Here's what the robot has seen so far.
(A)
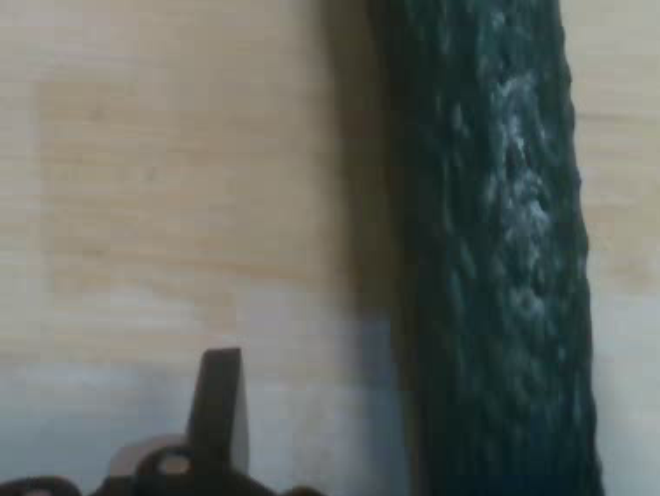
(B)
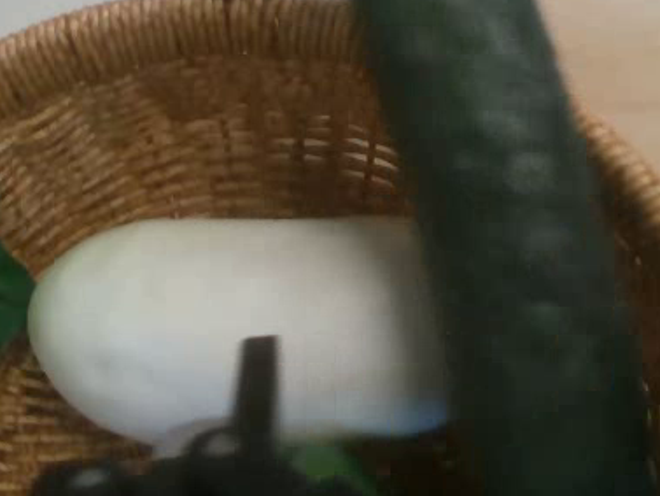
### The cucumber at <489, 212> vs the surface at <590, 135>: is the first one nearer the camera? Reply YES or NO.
YES

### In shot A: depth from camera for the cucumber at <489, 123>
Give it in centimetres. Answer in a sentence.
Measured from the camera, the cucumber at <489, 123> is 20.0 cm away.

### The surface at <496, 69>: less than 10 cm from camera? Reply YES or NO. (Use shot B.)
NO

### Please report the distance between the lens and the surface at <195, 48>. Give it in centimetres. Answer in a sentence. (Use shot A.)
The surface at <195, 48> is at a depth of 23.6 cm.

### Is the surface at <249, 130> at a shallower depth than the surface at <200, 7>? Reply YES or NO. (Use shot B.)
NO

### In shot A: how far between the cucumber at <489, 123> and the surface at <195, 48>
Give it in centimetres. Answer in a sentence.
Measured point to point, the cucumber at <489, 123> and the surface at <195, 48> are 7.4 cm apart.

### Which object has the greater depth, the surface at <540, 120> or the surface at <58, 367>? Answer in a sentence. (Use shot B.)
Seen from the camera, of the surface at <540, 120> and the surface at <58, 367> the further one is the surface at <58, 367>.

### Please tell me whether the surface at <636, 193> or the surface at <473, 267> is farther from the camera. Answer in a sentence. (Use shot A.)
Of the surface at <636, 193> and the surface at <473, 267>, the one farther from the camera is the surface at <636, 193>.

